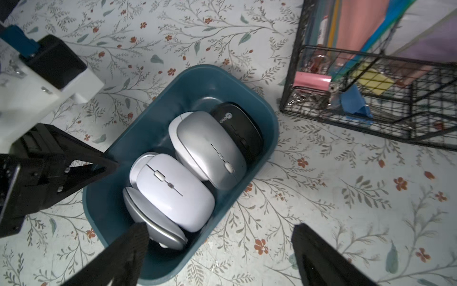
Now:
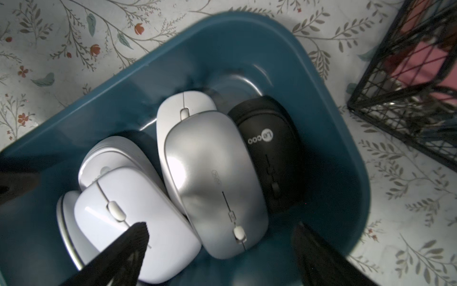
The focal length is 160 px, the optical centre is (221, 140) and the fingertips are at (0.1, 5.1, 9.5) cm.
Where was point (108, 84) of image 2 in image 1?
[138, 118]
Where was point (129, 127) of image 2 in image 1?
[153, 146]
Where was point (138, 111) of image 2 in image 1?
[156, 133]
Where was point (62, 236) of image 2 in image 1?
[129, 206]
